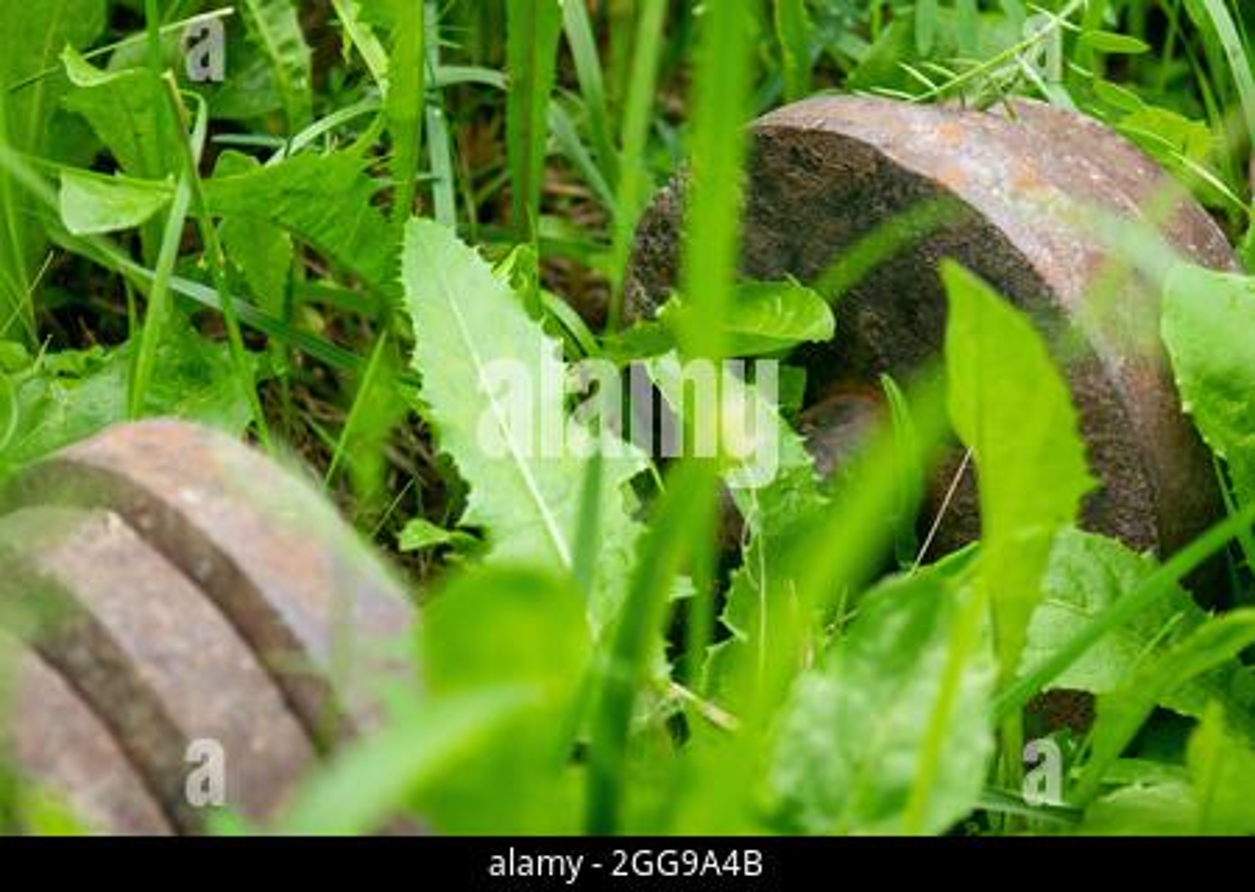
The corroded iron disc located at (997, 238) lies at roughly 96.4 centimetres from the camera.
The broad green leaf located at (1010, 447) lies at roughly 78.3 centimetres from the camera.
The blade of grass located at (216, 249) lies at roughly 96.6 centimetres from the camera.
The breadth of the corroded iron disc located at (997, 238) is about 16.5 centimetres.
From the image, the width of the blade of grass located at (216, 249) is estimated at 0.5 centimetres.
